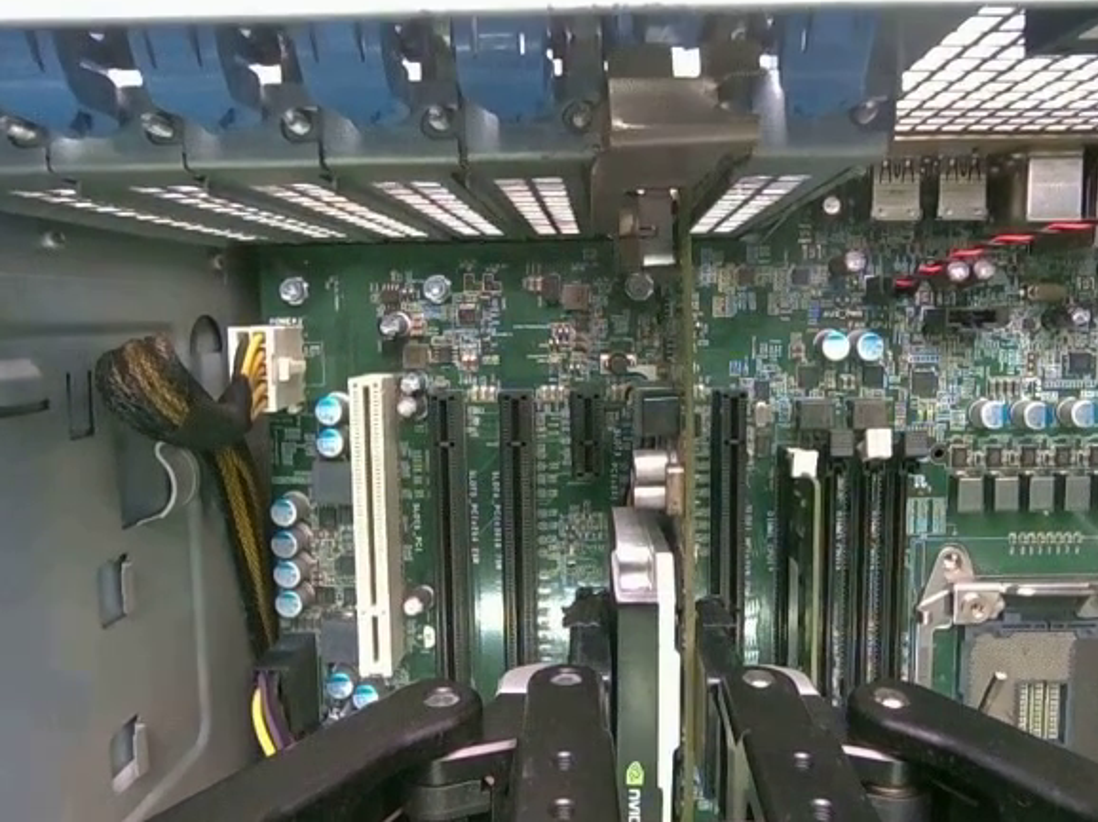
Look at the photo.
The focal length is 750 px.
Determine whether the white connector strip is narrower than 3 centimeters. (yes/no) yes
real length of the white connector strip? [cm] A rough figure will do. 9 centimeters
depth check: the gpu vs the white connector strip, which is farther the white connector strip
How far from the camera would you say the green motherboard is? [cm] A rough figure will do. 22 centimeters
Camera-to-processor socket range? [cm] A rough figure will do. 22 centimeters
